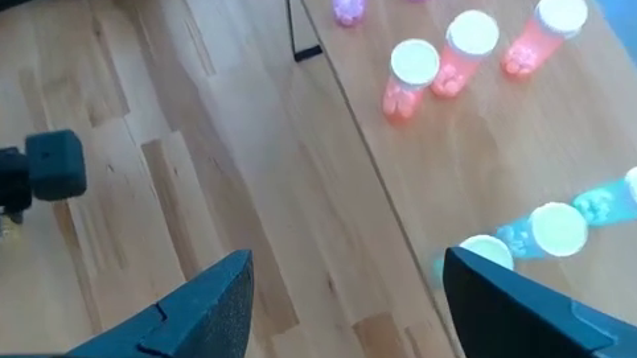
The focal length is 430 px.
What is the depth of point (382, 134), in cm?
28.9
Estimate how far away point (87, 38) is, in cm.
47.8
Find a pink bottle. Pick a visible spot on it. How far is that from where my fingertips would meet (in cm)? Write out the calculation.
Where the fingertips would meet: at (356, 265), depth ≈ 10.9 cm
Pink bottle: at (554, 25), depth ≈ 23.8 cm
Forward = object depth - fingertip depth = 23.8 - 10.9 = 12.9 cm
Right of the fingertips ≈ 12.3 cm
Down from the fingertips ≈ -11.2 cm
Total distance = √(forward² + right² + down²) = √(12.9² + 12.3² + (-11.2)²) = 21.1 cm
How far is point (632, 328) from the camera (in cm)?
6.6
